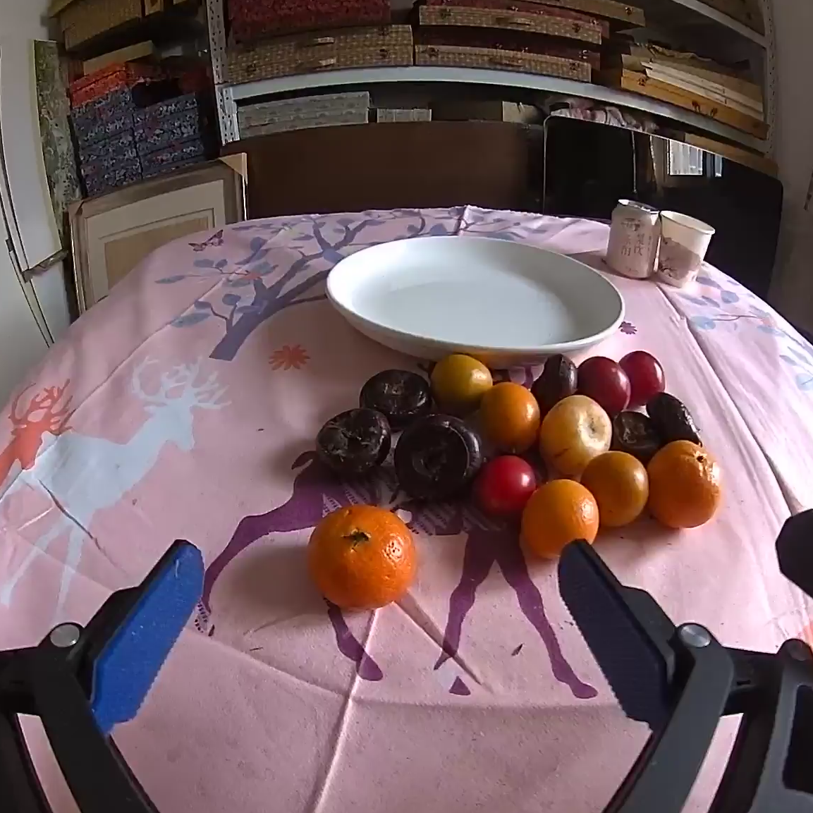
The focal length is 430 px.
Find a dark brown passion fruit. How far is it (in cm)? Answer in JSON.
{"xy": [438, 457], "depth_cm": 21.1}
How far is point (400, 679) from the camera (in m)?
0.147
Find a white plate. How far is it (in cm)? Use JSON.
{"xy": [500, 302], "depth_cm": 37.3}
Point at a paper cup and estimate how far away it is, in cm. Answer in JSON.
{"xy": [685, 237], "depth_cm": 37.9}
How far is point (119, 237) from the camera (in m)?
1.102
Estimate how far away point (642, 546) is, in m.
0.184
